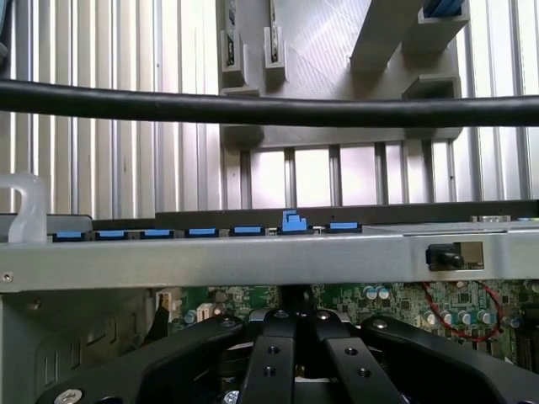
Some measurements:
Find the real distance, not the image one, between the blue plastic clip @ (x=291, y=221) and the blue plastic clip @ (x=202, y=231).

around 4.0 centimeters

